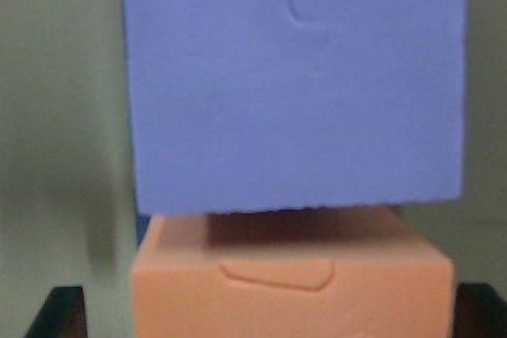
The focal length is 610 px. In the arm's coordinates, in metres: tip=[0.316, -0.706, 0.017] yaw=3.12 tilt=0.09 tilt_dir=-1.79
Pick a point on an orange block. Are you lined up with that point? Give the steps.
Orange block: pixel (291, 328)
Where the gripper would land: (269, 298)
Error right in the image ≈ 0.002 m
Error up in the image ≈ 0.011 m, ignoring height (the point only appears below the landing spot because of the viewpoint)
Image right, in the arm's axes = (cos(yaw), sin(yaw)) = (cos(3.12), sin(3.12)) = (-1.000, 0.022)
Image up, in the arm's axes = (-sin(yaw), cos(yaw)) = (-0.022, -1.000)
Move = error right * image right + error up * image up = 0.002 * (-1.000, 0.022) + 0.011 * (-0.022, -1.000) = (-0.002, -0.011) m
Target = tip + move = (0.316, -0.706) + (-0.002, -0.011) = (0.314, -0.717) m
Length of the move = sqrt((-0.002)^2 + (-0.011)^2) = 0.011 m
Lined up (within 0.02 m)? 0.011 < 0.02, so yes
